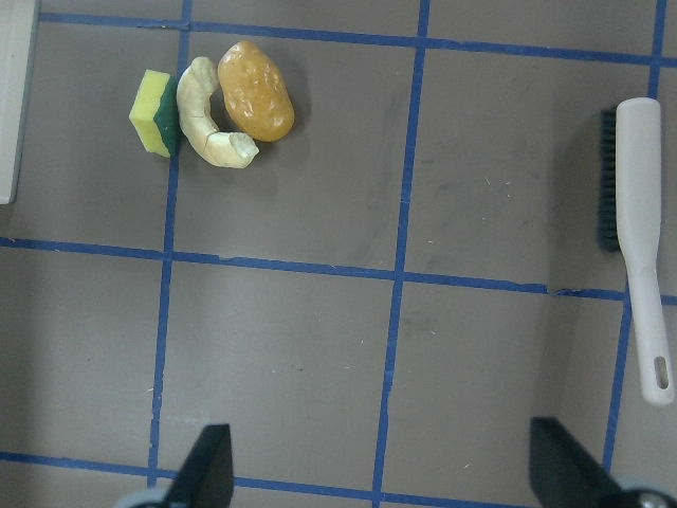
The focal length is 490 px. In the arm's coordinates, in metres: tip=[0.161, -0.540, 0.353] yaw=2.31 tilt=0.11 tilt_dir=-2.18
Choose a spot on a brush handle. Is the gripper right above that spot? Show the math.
Brush handle: pixel (638, 115)
Where the gripper would land: (364, 312)
Gap right in the image ≈ 0.252 m
Gap up in the image ≈ 0.180 m
Image right, in the arm's axes = (cos(yaw), sin(yaw)) = (cos(2.31), sin(2.31)) = (-0.674, 0.739)
Image up, in the arm's axes = (-sin(yaw), cos(yaw)) = (-0.739, -0.674)
Move = gap right * image right + gap up * image up = 0.252 * (-0.674, 0.739) + 0.180 * (-0.739, -0.674) = (-0.303, 0.065) m
Target = tip + move = (0.161, -0.540) + (-0.303, 0.065) = (-0.142, -0.475) m
Distance to move = sqrt((-0.303)^2 + 0.065^2) = 0.310 m
Lined up (within 0.02 m)? 0.310 >= 0.02, so no
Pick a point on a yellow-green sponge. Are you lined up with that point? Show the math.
Yellow-green sponge: pixel (153, 115)
Where the gripper would land: (364, 312)
Gap right in the image ≈ -0.191 m
Gap up in the image ≈ 0.194 m
Image right, in the arm's axes = (cos(yaw), sin(yaw)) = (cos(2.31), sin(2.31)) = (-0.674, 0.739)
Image up, in the arm's axes = (-sin(yaw), cos(yaw)) = (-0.739, -0.674)
Move = gap right * image right + gap up * image up = -0.191 * (-0.674, 0.739) + 0.194 * (-0.739, -0.674) = (-0.015, -0.272) m
Target = tip + move = (0.161, -0.540) + (-0.015, -0.272) = (0.146, -0.812) m
Distance to move = sqrt((-0.015)^2 + (-0.272)^2) = 0.272 m
Lined up (within 0.02 m)? 0.272 >= 0.02, so no
